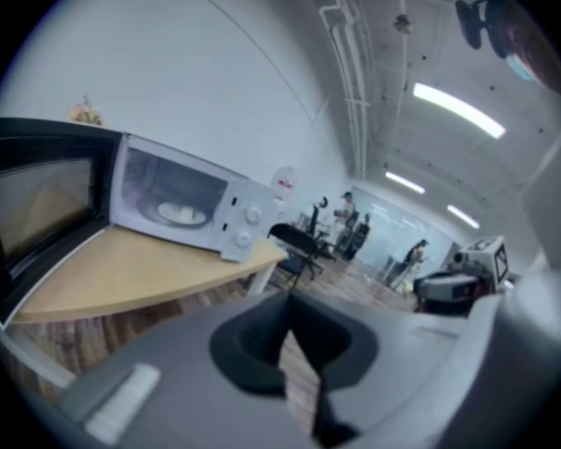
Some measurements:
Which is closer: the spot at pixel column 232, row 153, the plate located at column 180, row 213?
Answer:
The plate located at column 180, row 213, I think.
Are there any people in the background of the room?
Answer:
Yes, there are people in the background.
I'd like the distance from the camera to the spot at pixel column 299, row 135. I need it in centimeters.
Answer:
The camera is 176.9 cm from the spot at pixel column 299, row 135.
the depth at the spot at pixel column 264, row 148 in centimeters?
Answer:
142.7 cm.
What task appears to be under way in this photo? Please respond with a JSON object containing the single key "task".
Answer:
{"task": "placing an item in a microwave oven or removing one from it"}
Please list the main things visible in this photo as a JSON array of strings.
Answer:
["microwave oven", "wooden table", "plate", "chair", "people", "ceiling lights", "pipes", "gripper"]
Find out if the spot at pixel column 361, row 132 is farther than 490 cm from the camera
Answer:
no
